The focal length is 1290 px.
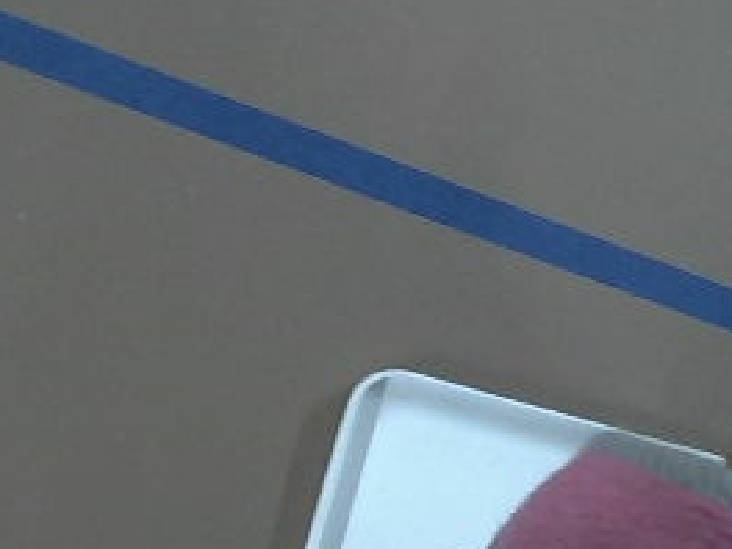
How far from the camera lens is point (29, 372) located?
280mm

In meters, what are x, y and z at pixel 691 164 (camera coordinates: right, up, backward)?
(0.079, 0.027, -0.311)

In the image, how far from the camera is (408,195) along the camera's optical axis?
0.297 m

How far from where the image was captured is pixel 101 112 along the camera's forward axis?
28.5 cm

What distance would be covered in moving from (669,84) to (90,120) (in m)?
0.136

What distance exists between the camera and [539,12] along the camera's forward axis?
1.001 ft

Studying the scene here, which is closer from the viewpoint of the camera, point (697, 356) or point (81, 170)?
point (81, 170)

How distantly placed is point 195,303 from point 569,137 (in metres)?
0.096

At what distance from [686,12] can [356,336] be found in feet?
0.372

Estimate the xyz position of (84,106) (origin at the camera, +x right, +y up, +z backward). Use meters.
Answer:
(-0.060, 0.036, -0.284)

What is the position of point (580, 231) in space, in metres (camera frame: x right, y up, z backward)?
(0.051, 0.010, -0.305)

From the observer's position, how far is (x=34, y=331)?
0.280 meters

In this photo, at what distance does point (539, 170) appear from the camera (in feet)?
0.995

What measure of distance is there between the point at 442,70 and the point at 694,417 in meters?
0.103

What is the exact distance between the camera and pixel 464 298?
0.298m

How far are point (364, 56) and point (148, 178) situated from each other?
56 millimetres

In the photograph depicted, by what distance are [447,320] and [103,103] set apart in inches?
3.53

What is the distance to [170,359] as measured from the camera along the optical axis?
0.285m

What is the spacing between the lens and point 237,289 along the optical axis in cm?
28.9
